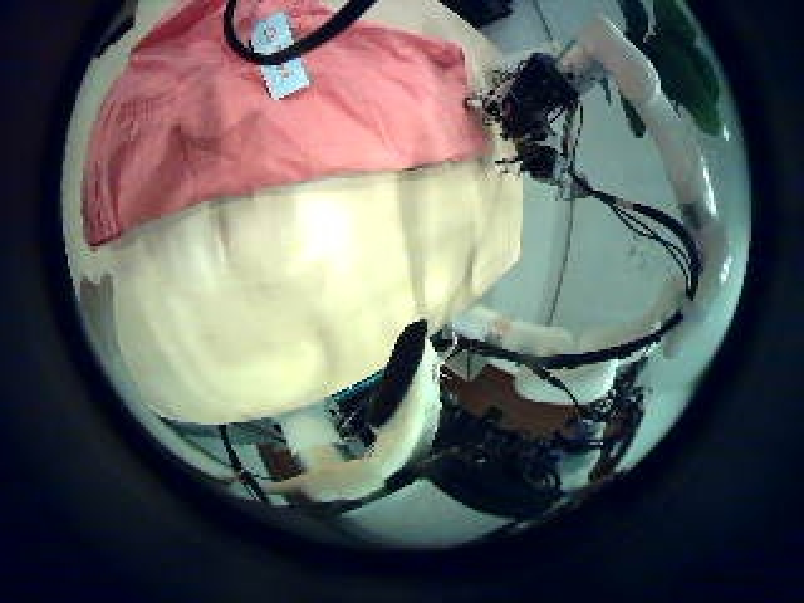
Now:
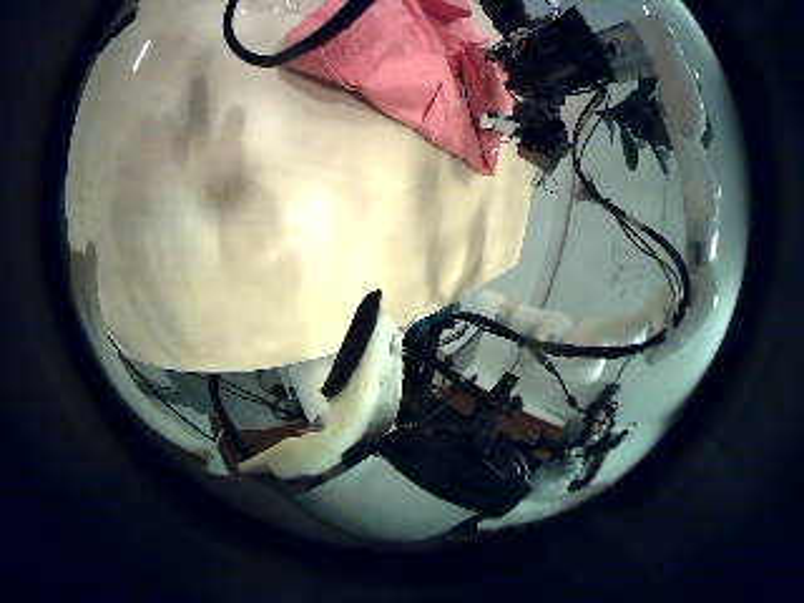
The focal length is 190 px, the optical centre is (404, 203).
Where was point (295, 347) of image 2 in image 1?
[267, 405]
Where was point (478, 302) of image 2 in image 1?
[470, 324]
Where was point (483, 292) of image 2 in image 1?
[476, 309]
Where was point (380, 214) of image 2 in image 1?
[288, 300]
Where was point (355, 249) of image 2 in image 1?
[277, 336]
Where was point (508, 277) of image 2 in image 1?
[518, 260]
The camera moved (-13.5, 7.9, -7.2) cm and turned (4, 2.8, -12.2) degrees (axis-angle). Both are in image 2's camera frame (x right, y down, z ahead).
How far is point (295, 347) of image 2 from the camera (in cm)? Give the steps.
Same point in image 1: (267, 405)
Lens distortion: too large to triangulate
Estimated depth ≈ 18.3 cm
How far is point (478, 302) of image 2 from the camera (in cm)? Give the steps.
Same point in image 1: (470, 324)
Lens distortion: too large to triangulate
Estimated depth ≈ 46.9 cm
